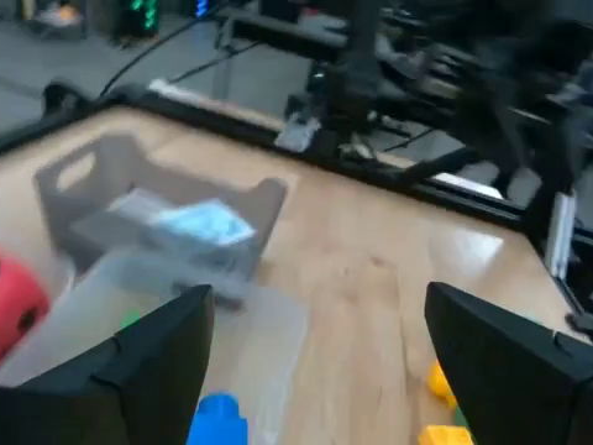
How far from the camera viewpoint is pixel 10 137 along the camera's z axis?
0.472 metres

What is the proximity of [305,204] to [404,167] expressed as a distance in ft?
0.746

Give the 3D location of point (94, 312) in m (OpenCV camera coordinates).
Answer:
(-0.130, 0.058, 0.251)

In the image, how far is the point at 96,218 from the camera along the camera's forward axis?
0.308 metres

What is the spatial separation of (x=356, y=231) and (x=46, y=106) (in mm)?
511

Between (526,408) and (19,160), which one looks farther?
(19,160)

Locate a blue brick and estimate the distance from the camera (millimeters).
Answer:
(216, 418), 236 millimeters

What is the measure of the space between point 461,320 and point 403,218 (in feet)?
1.724

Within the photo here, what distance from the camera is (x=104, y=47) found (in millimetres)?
3774

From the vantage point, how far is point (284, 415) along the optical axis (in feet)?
0.944

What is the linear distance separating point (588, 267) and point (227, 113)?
67.2 centimetres

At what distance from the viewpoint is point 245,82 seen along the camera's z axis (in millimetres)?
3430

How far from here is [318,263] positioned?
0.452m

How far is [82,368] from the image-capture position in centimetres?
6.1

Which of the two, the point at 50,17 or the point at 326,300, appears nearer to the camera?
the point at 326,300

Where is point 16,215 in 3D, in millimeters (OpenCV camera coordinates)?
(-279, -7, 385)

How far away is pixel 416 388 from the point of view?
1.116 feet
